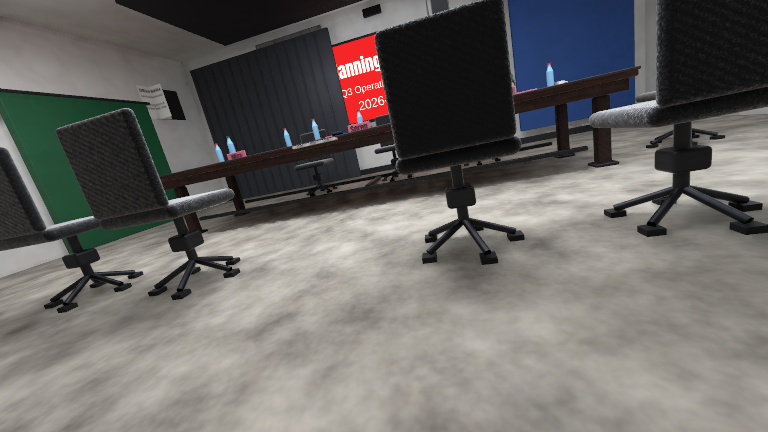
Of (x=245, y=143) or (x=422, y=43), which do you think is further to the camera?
(x=245, y=143)

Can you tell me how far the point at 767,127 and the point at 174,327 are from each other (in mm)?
4917

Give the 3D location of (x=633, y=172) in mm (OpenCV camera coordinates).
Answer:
(1882, -328, 2270)

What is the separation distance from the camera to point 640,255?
44.83 inches

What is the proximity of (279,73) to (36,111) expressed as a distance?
3664 millimetres

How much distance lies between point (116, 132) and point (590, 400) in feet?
6.803

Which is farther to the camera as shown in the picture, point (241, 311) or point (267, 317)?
point (241, 311)

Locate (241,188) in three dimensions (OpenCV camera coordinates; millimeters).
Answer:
(-3350, -646, 7075)

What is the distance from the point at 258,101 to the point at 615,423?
7.209 meters

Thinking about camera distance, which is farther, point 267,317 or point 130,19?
point 130,19

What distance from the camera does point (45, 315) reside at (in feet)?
6.311

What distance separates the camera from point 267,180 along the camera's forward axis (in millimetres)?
6933

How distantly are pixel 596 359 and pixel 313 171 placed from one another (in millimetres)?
6439

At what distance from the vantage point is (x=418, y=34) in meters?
1.115

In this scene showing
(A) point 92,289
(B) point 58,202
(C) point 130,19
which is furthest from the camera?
(C) point 130,19

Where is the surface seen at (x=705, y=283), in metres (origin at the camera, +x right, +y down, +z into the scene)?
(0.974, 0.205, 0.912)

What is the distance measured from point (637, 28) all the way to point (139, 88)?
352.42 inches

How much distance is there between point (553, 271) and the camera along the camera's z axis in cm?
115.8

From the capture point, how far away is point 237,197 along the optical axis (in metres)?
4.437

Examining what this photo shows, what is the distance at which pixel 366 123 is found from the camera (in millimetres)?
2898

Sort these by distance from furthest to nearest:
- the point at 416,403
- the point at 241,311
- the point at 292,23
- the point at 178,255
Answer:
the point at 292,23 → the point at 178,255 → the point at 241,311 → the point at 416,403

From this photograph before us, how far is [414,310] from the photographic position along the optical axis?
1100 millimetres

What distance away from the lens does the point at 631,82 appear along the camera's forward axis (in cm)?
524.3
